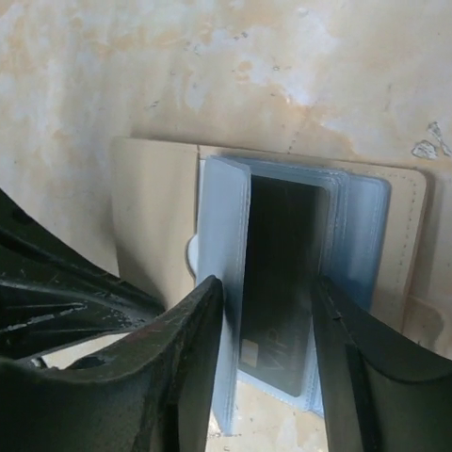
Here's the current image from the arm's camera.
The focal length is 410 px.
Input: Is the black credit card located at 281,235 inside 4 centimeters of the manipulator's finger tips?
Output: Yes.
